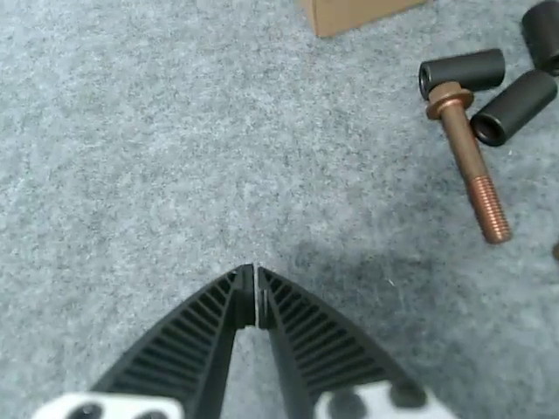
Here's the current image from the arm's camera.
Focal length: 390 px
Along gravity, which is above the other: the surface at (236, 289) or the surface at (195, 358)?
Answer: surface at (195, 358)
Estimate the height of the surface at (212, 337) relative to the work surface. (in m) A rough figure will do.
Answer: 0.07
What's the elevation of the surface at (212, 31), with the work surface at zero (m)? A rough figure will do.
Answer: 0.00
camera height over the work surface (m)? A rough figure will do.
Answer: 0.16
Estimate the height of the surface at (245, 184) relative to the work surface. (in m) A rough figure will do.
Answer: 0.00
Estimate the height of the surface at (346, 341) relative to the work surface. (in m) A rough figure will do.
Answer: 0.07
